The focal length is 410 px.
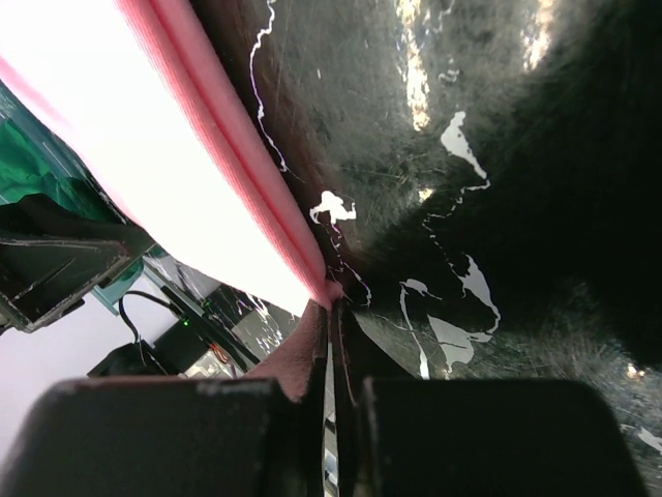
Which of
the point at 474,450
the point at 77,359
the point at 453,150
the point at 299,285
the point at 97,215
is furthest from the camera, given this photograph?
the point at 77,359

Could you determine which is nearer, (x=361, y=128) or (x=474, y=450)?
(x=474, y=450)

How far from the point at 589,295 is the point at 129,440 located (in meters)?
0.070

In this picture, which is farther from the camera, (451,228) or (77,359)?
(77,359)

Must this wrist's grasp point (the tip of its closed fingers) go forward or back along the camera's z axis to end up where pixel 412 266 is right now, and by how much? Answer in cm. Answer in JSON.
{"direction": "back", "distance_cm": 4.9}

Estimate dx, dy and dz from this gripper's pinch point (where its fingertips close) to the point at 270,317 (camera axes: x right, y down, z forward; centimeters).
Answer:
(-3.9, 2.1, 10.4)

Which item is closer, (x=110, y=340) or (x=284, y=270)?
(x=284, y=270)

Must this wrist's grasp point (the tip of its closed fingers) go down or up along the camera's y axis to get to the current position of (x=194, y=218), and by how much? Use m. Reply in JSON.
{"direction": "up", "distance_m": 0.034}

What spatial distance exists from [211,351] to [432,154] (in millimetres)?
591

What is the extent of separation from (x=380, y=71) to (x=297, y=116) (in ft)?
0.098

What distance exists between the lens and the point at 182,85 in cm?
9.8

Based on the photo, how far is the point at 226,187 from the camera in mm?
121

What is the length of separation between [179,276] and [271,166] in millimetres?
358

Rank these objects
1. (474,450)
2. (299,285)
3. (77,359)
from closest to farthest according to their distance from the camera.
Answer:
(474,450), (299,285), (77,359)

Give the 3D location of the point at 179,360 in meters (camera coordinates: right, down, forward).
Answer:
(-0.215, 0.149, 0.557)

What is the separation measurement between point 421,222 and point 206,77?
0.063m

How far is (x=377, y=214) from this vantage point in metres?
0.096

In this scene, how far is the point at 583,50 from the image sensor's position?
0.148 ft

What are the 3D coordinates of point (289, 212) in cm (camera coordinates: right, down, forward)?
(-1.4, -1.2, 11.9)

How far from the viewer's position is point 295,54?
0.260 feet

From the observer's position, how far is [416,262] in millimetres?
97

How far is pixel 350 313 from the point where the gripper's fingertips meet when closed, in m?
0.025

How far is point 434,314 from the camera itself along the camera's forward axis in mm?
108

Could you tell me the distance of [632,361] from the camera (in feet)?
0.231

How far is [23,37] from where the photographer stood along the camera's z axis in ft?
0.543

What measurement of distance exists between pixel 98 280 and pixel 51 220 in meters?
0.092

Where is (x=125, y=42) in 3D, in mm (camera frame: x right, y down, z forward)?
(-54, -54, 103)
